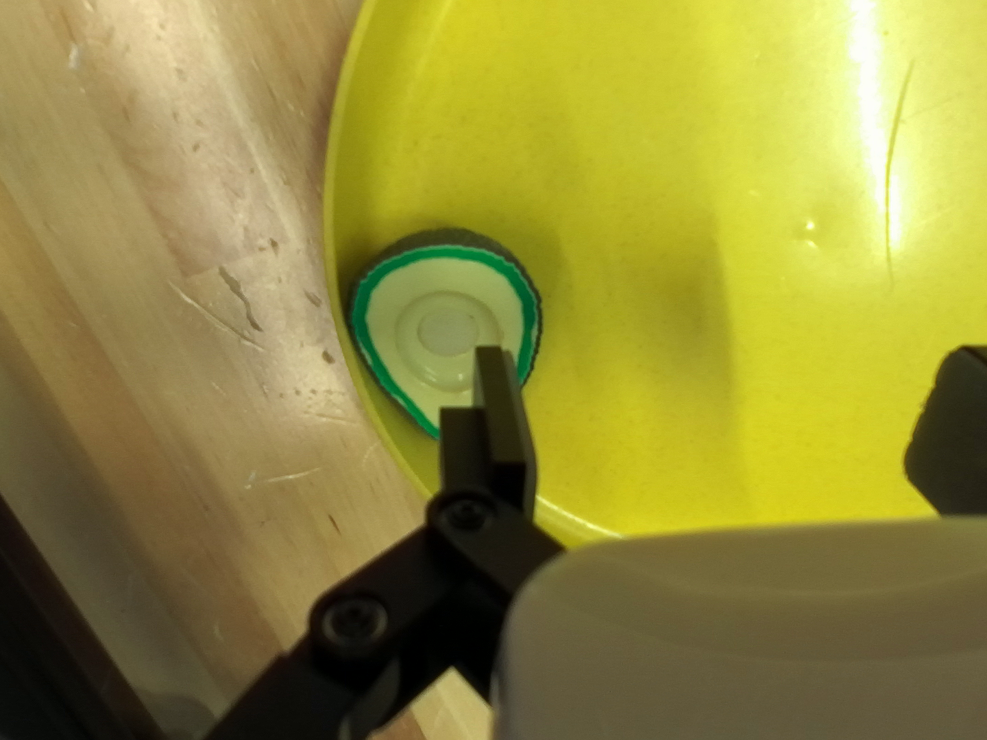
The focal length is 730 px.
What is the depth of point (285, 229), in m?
0.204
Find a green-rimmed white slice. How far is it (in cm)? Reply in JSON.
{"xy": [443, 299], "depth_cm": 18.4}
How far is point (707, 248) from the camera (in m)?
0.198
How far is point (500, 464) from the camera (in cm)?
10.8
